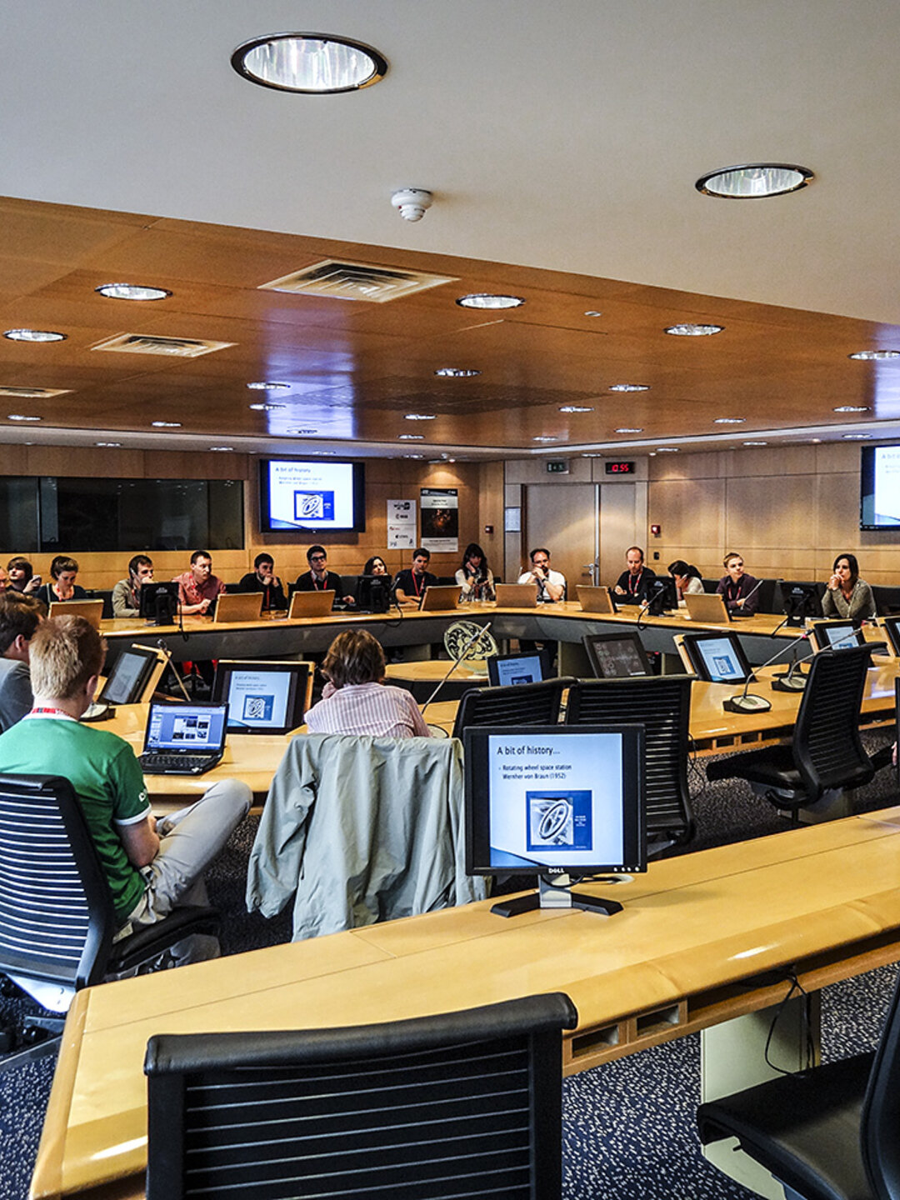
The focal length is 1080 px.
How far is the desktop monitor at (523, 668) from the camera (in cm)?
512.9
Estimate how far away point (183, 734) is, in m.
4.184
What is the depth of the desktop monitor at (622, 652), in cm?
545.7
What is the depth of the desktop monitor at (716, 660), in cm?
601.6
